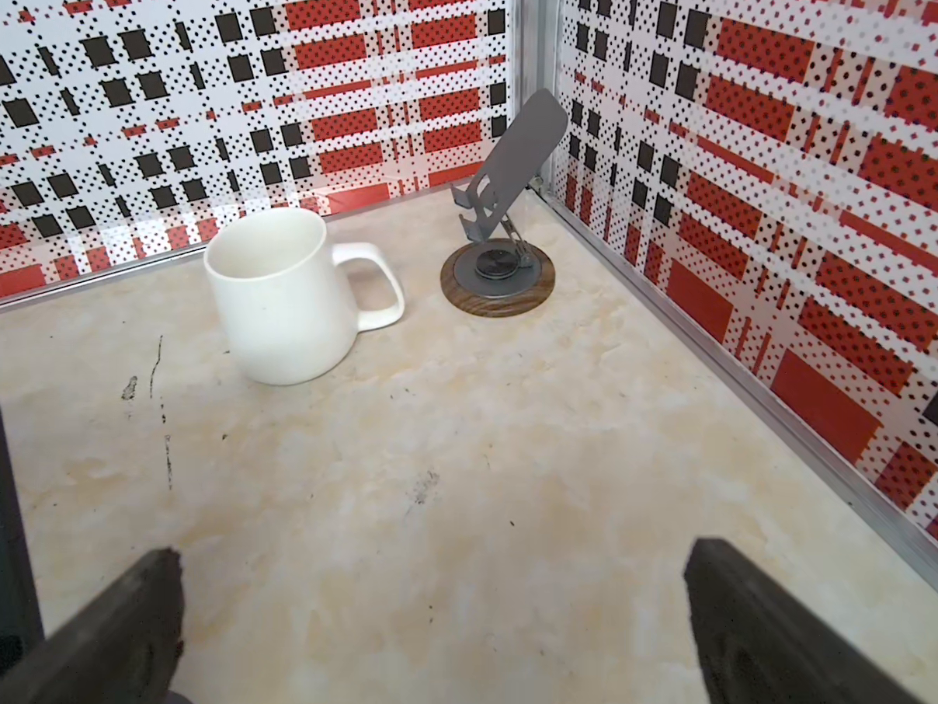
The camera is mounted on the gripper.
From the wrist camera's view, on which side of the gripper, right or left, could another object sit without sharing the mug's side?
right
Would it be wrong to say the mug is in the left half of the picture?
no
